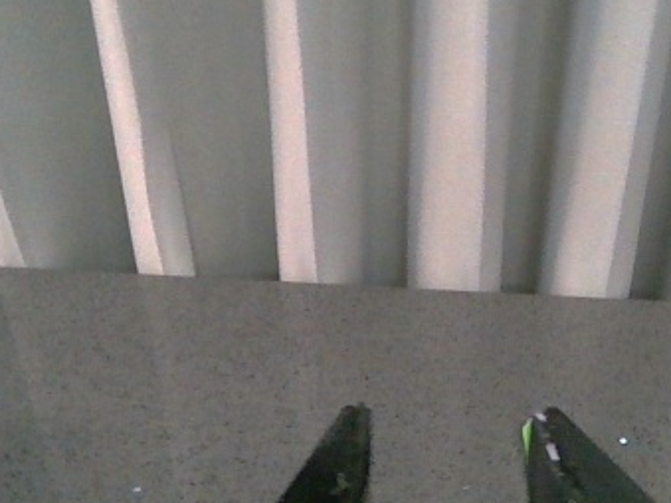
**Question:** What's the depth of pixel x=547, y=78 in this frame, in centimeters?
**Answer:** 57.8 cm

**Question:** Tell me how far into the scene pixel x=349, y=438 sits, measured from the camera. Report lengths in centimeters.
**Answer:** 8.7 cm

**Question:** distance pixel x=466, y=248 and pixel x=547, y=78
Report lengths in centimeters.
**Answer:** 14.3 cm

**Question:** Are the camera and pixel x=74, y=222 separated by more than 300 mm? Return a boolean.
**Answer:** true

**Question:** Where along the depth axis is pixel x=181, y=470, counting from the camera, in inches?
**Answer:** 18.3 in

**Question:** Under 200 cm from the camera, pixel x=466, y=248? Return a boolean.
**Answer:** true

